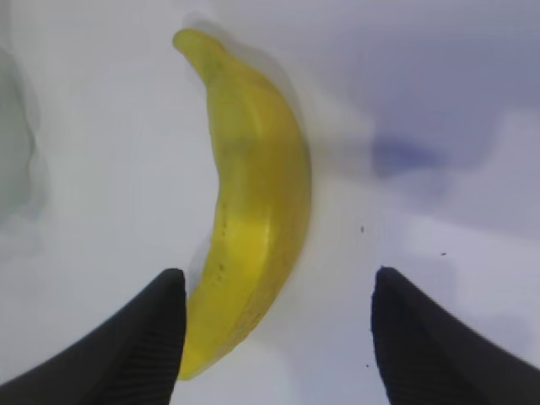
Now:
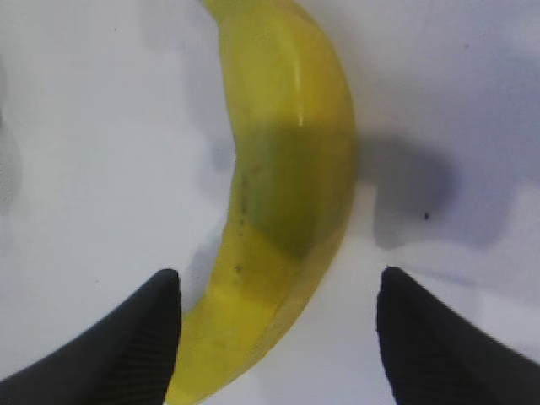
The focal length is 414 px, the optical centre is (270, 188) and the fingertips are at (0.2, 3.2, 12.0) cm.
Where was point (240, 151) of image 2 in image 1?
[221, 181]
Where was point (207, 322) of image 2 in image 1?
[200, 309]
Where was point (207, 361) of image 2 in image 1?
[201, 339]
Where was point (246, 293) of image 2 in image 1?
[228, 286]
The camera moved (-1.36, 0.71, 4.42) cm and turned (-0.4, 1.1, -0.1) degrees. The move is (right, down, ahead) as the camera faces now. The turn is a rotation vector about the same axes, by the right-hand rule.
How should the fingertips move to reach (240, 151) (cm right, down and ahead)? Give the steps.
In image 1: (221, 181)
Lens distortion: small
Without the rotation = (221, 181) rotated by (0.4, -1.1, 0.1) degrees = (213, 178)
Parallax in x = 213 - 240 = -27 px
Pixels from centre = 213 - 270 = -57 px
Depth = (focal length · move right - pixels from centre · move ahead) / parallax = (414 · (-1.36) - (-57) · 4.42) / (-27) = (-563.04 - (-251.94)) / (-27) = -311.1 / (-27) = 11.5 cm
Right of the camera = (x - centre x) · depth / focal length = (240 - 270) · 11.5 / 414 = -0.8 cm
Down from the camera = (y - centre y) · depth / focal length = (151 - 188) · 11.5 / 414 = -1.0 cm
From the fingertips = (right, down, depth) - fingertips = (-0.8, -1.0, 11.5) - (0.2, 3.2, 12.0) = (-1.0, -4.2, -0.5) cm
Is that point where the fingertips would close? no
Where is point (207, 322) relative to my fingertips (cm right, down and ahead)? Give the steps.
In image 1: (200, 309)
Lens distortion: small
Without the rotation = (200, 309) rotated by (0.4, -1.1, 0.1) degrees = (192, 306)
Parallax in y = 306 - 322 = -16 px
Pixels from centre = 306 - 188 = 118 px
Depth = (focal length · move down - pixels from centre · move ahead) / parallax = (414 · 0.71 - 118 · 4.42) / (-16) = (293.94 - 521.56) / (-16) = -227.62 / (-16) = 14.2 cm
Right of the camera = (x - centre x) · depth / focal length = (207 - 270) · 14.2 / 414 = -2.2 cm
Down from the camera = (y - centre y) · depth / focal length = (322 - 188) · 14.2 / 414 = 4.6 cm
From the fingertips = (right, down, depth) - fingertips = (-2.2, 4.6, 14.2) - (0.2, 3.2, 12.0) = (-2.4, 1.4, 2.2) cm
Is that point where the fingertips would close? no
